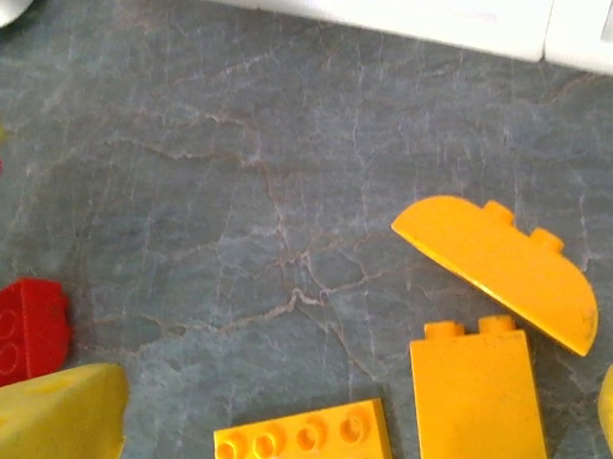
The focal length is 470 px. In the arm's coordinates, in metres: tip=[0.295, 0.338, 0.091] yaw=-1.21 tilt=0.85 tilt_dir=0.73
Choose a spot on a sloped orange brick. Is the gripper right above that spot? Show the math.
Sloped orange brick: pixel (478, 408)
Spot straight below the gripper: (421, 381)
Offset right in the picture ≈ 0.015 m
Offset up in the picture ≈ -0.007 m
Picture right, in the arm's axes = (cos(yaw), sin(yaw)) = (cos(-1.21), sin(-1.21)) = (0.353, -0.936)
Picture up, in the arm's axes = (-sin(yaw), cos(yaw)) = (0.936, 0.353)
Move = offset right × picture right + offset up × picture up = 0.015 × (0.353, -0.936) + (-0.007) × (0.936, 0.353) = (-0.001, -0.017) m
Goal = tip + move = (0.295, 0.338) + (-0.001, -0.017) = (0.294, 0.321) m
Length of the move = √((-0.001)² + (-0.017)²) = 0.017 m
Lined up (within 0.02 m)? 0.017 < 0.02, so yes
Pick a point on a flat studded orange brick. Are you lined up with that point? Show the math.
Flat studded orange brick: pixel (305, 454)
Spot straight below the gripper: (421, 381)
Offset right in the picture ≈ -0.047 m
Offset up in the picture ≈ -0.025 m
Picture right, in the arm's axes = (cos(yaw), sin(yaw)) = (cos(-1.21), sin(-1.21)) = (0.353, -0.936)
Picture up, in the arm's axes = (-sin(yaw), cos(yaw)) = (0.936, 0.353)
Move = offset right × picture right + offset up × picture up = -0.047 × (0.353, -0.936) + (-0.025) × (0.936, 0.353) = (-0.040, 0.035) m
Goal = tip + move = (0.295, 0.338) + (-0.040, 0.035) = (0.255, 0.373) m
Length of the move = √((-0.040)² + 0.035²) = 0.053 m
Lined up (within 0.02 m)? 0.053 ≥ 0.02, so no
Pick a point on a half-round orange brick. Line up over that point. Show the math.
Half-round orange brick: pixel (503, 269)
Spot straight below the gripper: (421, 381)
Offset right in the picture ≈ 0.024 m
Offset up in the picture ≈ 0.029 m
Picture right, in the arm's axes = (cos(yaw), sin(yaw)) = (cos(-1.21), sin(-1.21)) = (0.353, -0.936)
Picture up, in the arm's axes = (-sin(yaw), cos(yaw)) = (0.936, 0.353)
Move = offset right × picture right + offset up × picture up = 0.024 × (0.353, -0.936) + 0.029 × (0.936, 0.353) = (0.036, -0.012) m
Goal = tip + move = (0.295, 0.338) + (0.036, -0.012) = (0.331, 0.326) m
Length of the move = √(0.036² + (-0.012)²) = 0.038 m
Lined up already (within 0.02 m)? 0.038 ≥ 0.02, so no
